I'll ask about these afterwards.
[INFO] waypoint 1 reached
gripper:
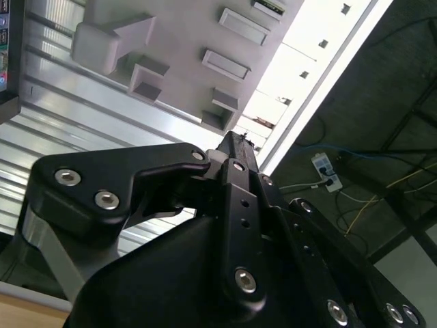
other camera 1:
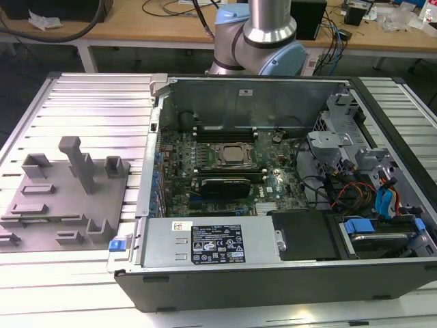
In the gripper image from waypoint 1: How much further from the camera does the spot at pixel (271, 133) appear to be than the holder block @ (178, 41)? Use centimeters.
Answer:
About 6.8 cm.
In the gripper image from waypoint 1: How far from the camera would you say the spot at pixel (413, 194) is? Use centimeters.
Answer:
About 140.0 cm.
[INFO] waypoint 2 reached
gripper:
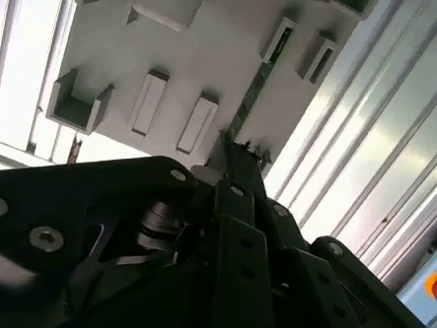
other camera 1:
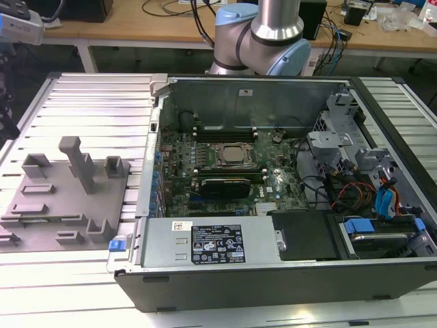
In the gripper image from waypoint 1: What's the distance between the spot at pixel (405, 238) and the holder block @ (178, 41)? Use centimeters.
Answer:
About 175.8 cm.
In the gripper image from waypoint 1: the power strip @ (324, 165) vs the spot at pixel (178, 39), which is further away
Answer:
The power strip @ (324, 165).
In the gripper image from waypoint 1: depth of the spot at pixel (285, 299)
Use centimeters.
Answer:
About 7.1 cm.
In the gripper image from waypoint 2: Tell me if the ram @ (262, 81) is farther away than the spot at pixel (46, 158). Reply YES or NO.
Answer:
NO.
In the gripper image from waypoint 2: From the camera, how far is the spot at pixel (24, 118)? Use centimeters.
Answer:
About 36.2 cm.
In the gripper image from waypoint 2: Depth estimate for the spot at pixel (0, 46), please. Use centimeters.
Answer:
About 33.3 cm.
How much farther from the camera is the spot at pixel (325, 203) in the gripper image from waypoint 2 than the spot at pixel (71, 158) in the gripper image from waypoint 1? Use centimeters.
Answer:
32.0 cm.
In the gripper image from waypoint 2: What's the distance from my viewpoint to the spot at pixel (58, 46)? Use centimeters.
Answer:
About 33.4 cm.
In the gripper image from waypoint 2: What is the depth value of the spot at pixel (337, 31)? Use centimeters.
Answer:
About 32.0 cm.
